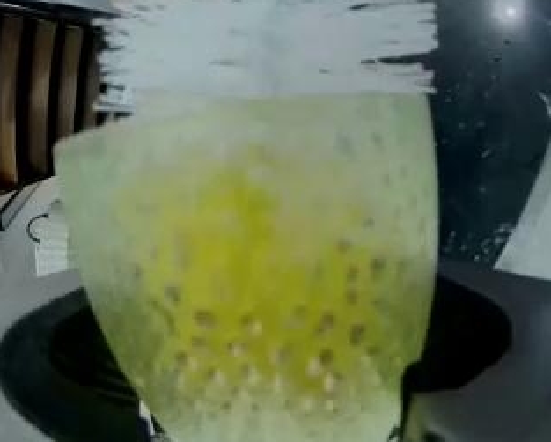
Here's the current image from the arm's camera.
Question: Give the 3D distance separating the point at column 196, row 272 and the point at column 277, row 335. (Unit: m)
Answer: 0.022 m

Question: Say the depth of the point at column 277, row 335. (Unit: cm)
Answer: 5.8 cm

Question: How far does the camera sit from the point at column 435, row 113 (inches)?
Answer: 9.6 in

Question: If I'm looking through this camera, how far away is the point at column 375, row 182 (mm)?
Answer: 53 mm

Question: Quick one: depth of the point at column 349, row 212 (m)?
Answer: 0.054 m

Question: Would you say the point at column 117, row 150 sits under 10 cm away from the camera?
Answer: yes

